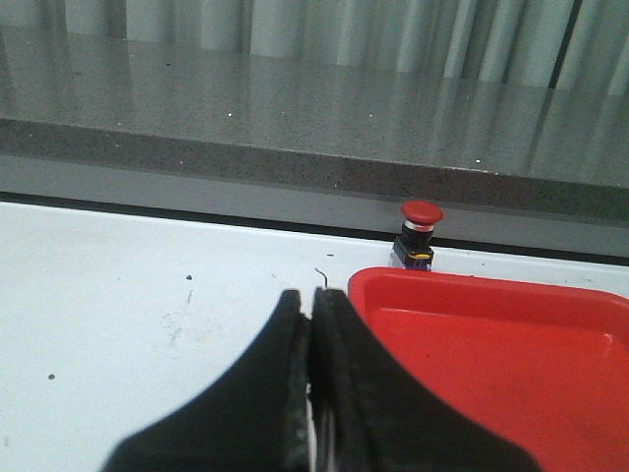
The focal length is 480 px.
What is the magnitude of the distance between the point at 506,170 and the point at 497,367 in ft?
0.741

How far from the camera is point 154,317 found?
0.391 metres

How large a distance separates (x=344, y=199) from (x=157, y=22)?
0.731 m

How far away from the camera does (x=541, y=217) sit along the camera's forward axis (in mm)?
534

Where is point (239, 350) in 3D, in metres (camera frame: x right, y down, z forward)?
(-0.058, 0.103, 0.366)

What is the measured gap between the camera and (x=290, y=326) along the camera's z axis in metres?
0.100

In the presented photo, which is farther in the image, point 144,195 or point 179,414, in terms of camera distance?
point 144,195

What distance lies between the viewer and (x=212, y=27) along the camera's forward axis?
1.022 m

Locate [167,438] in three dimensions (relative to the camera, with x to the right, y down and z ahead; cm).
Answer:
(-1.8, 2.8, 6.0)

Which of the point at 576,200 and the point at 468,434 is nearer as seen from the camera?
the point at 468,434

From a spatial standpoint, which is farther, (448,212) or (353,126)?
(353,126)

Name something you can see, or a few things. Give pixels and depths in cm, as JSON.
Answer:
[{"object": "red button", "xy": [420, 233], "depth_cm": 44.9}]

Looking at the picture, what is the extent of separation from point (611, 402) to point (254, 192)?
375 mm

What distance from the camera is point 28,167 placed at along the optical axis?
53.5 cm

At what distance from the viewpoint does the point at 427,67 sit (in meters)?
1.037

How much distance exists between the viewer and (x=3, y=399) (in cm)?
30.5

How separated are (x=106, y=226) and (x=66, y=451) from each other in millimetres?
279

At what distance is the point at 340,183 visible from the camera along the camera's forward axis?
522mm
